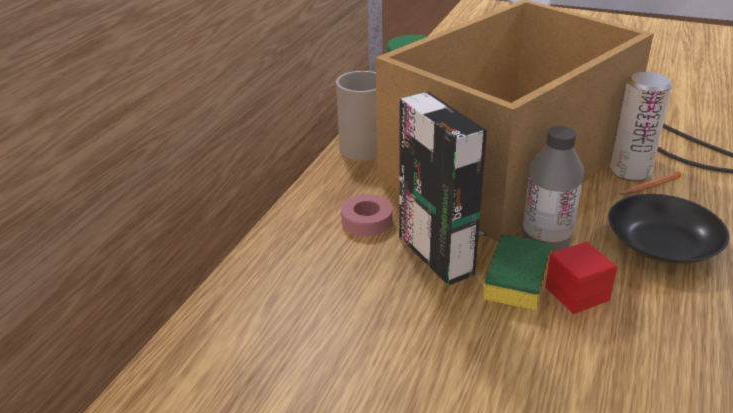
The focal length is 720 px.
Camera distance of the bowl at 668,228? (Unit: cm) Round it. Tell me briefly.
The depth of the bowl at 668,228 is 83 cm.
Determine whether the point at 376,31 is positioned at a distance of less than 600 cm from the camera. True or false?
true
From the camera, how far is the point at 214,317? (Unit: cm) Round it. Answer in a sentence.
By my estimate, the point at 214,317 is 73 cm from the camera.
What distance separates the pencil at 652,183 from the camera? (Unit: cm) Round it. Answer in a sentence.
From where the picture was taken, the pencil at 652,183 is about 91 cm away.
